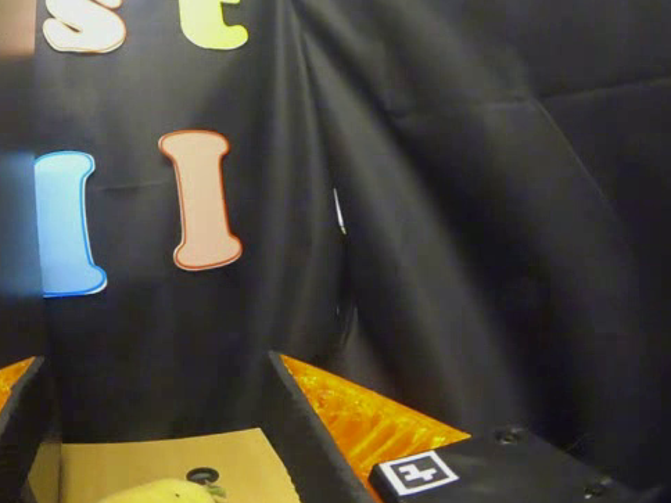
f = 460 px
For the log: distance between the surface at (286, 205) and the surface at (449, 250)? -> 0.367 meters
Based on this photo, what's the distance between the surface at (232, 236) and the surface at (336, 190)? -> 0.255 meters
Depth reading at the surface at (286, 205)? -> 0.928 meters
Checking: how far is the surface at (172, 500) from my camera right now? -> 0.479 meters
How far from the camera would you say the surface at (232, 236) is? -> 0.846 meters
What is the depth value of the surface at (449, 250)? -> 0.761 meters
